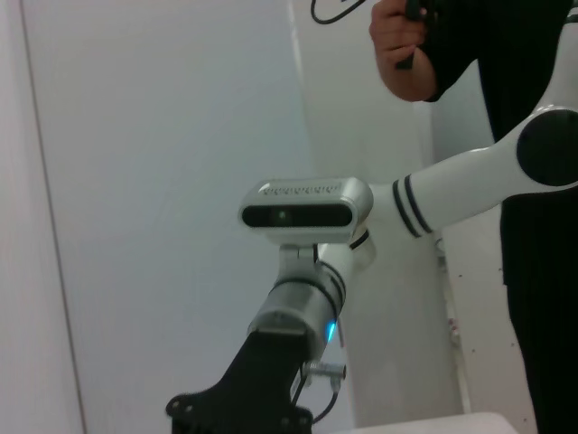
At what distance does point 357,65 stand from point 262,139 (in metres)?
1.082

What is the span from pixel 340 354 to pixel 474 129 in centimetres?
206.8

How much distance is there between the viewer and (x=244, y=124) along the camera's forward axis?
80.5 centimetres

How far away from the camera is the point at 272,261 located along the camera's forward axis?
0.795 meters

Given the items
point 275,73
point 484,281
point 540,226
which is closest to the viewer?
point 275,73

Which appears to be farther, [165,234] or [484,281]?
[484,281]

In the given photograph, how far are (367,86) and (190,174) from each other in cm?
110.6

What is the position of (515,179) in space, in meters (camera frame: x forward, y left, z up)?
(0.479, -0.200, 0.035)

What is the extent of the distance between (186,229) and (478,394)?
146.8cm

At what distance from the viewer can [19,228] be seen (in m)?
0.749

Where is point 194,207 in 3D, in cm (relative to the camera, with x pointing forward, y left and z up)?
(81.4, 13.1, 1.8)

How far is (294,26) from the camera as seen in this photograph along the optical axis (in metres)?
0.802

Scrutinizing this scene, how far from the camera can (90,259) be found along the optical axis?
2.740ft

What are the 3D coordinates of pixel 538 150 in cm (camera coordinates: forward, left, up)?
(46.1, -21.2, 5.7)

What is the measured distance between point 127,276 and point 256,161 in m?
0.258

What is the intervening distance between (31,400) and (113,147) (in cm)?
36.7

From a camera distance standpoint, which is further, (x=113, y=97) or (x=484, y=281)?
(x=484, y=281)

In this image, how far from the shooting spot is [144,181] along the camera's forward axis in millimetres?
825

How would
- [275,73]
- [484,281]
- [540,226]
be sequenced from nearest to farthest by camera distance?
[275,73], [540,226], [484,281]

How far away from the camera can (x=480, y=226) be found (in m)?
1.877

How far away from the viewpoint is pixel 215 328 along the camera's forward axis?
80.4 cm

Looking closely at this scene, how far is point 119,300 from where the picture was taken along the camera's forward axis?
0.827 metres
